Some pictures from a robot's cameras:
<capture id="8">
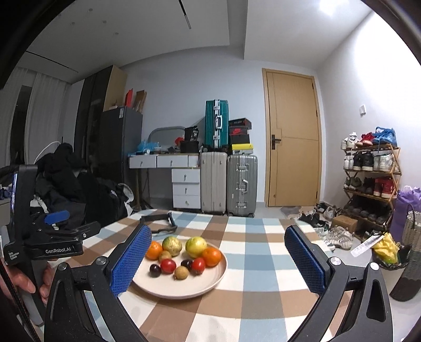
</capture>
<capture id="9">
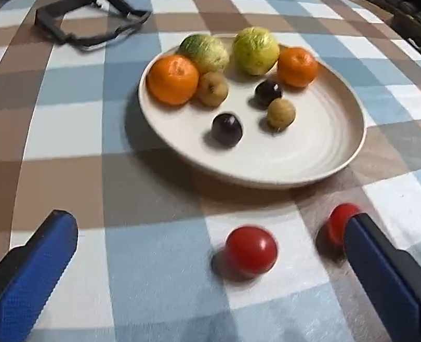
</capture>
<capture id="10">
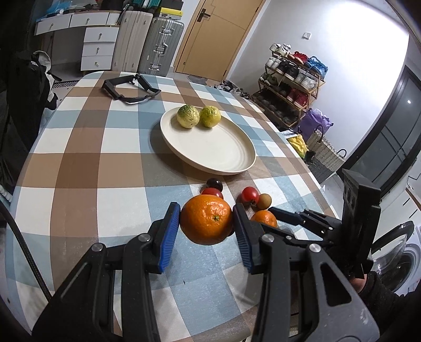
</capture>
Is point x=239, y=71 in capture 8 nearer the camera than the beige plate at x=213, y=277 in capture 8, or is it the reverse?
beige plate at x=213, y=277 in capture 8

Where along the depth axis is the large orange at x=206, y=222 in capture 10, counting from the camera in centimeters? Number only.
10.3

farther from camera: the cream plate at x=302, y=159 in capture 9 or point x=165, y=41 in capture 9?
point x=165, y=41 in capture 9

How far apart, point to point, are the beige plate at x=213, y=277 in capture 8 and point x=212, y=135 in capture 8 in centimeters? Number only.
174.0

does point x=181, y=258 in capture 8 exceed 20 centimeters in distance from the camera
yep

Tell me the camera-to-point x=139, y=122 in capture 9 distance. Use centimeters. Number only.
26.1

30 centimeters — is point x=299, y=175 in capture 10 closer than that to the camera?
nope

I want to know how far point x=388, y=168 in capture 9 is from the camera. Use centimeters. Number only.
25.7

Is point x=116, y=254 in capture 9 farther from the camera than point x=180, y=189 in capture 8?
nope

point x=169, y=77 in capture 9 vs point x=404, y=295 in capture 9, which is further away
point x=169, y=77 in capture 9

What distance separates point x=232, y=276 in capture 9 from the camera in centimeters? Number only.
18.6

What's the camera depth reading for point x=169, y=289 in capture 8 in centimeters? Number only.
22.5

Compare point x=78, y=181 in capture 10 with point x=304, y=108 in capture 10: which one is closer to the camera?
point x=78, y=181 in capture 10

